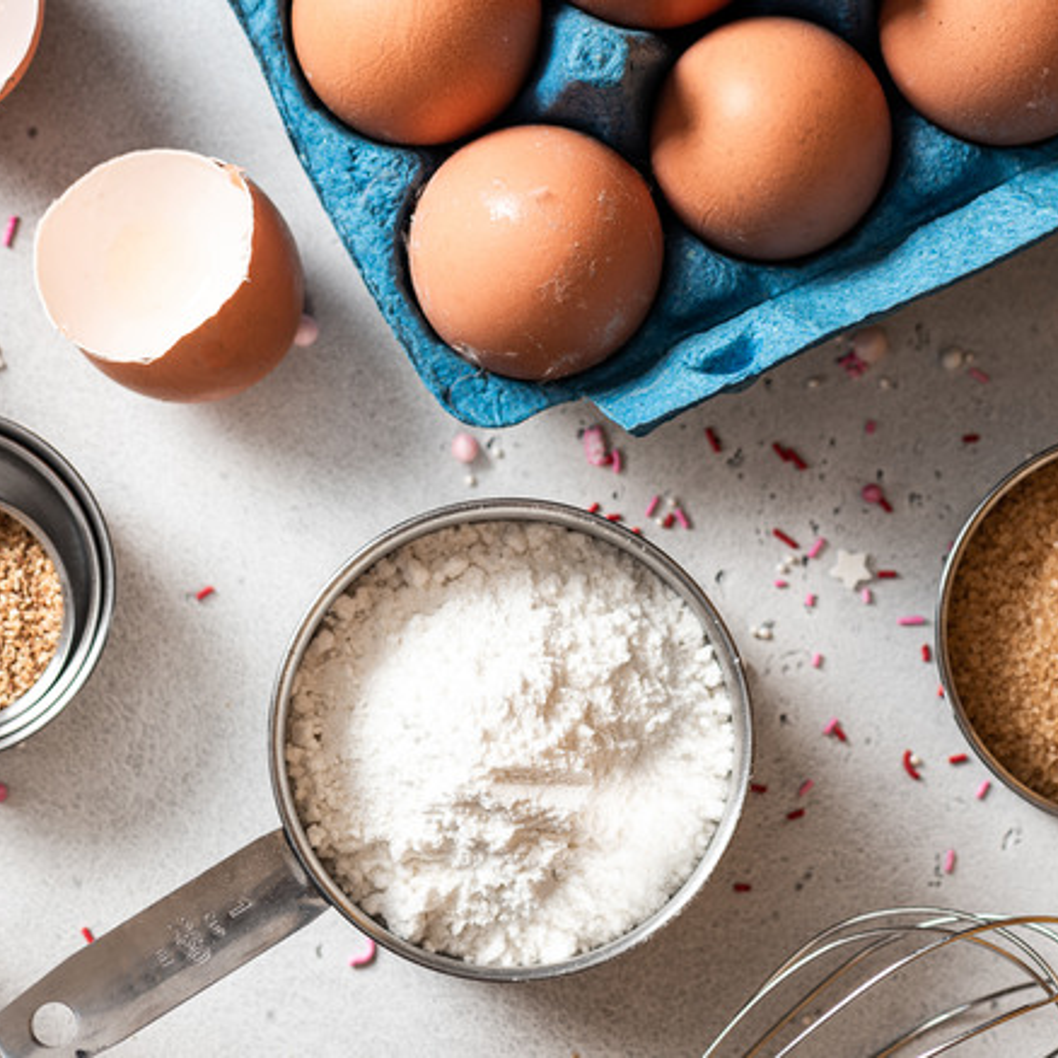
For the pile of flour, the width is 3.0 inches.
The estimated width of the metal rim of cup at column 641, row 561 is 3.3 inches.
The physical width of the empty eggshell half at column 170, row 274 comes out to 1.7 inches.
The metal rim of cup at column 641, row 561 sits 14.2 inches from the camera.
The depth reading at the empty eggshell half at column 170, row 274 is 14.4 inches.
